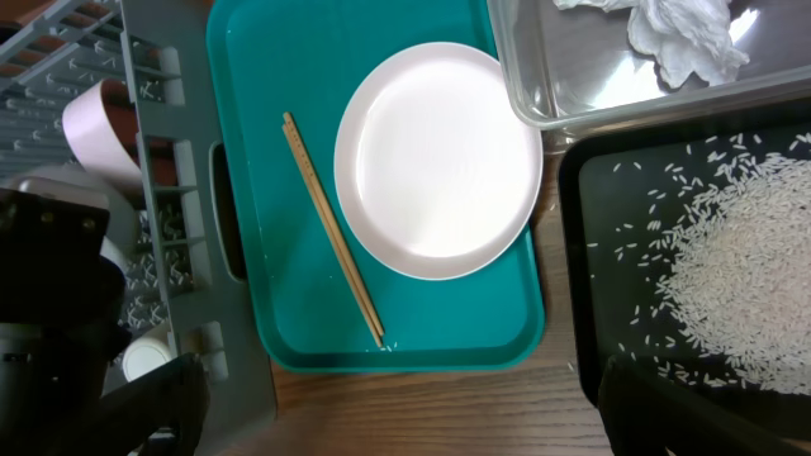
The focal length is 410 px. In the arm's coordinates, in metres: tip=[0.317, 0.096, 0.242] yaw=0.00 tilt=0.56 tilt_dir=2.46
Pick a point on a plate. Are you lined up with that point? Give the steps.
Plate: at (436, 160)
Where the gripper would land: (544, 247)
Gap right in the picture ≈ -0.090 m
Gap up in the picture ≈ 0.068 m
Picture right, in the arm's axes = (cos(yaw), sin(yaw)) = (cos(0.00), sin(0.00)) = (1.000, 0.000)
Picture up, in the arm's axes = (-sin(yaw), cos(yaw)) = (0.000, 1.000)
Move = gap right * picture right + gap up * picture up = -0.090 * (1.000, 0.000) + 0.068 * (0.000, 1.000) = (-0.090, 0.068) m
Target = tip + move = (0.317, 0.096) + (-0.090, 0.068) = (0.227, 0.164) m
Length of the move = sqrt((-0.090)^2 + 0.068^2) = 0.113 m
Lined up (within 0.02 m)? 0.113 >= 0.02, so no
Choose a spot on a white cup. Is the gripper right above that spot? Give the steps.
White cup: at (145, 357)
Where the gripper would land: (544, 247)
Gap right in the picture ≈ -0.348 m
Gap up in the picture ≈ -0.118 m
Picture right, in the arm's axes = (cos(yaw), sin(yaw)) = (cos(0.00), sin(0.00)) = (1.000, 0.000)
Picture up, in the arm's axes = (-sin(yaw), cos(yaw)) = (0.000, 1.000)
Move = gap right * picture right + gap up * picture up = -0.348 * (1.000, 0.000) + (-0.118) * (0.000, 1.000) = (-0.348, -0.118) m
Target = tip + move = (0.317, 0.096) + (-0.348, -0.118) = (-0.031, -0.022) m
Length of the move = sqrt((-0.348)^2 + (-0.118)^2) = 0.367 m
Lined up (within 0.02 m)? 0.367 >= 0.02, so no
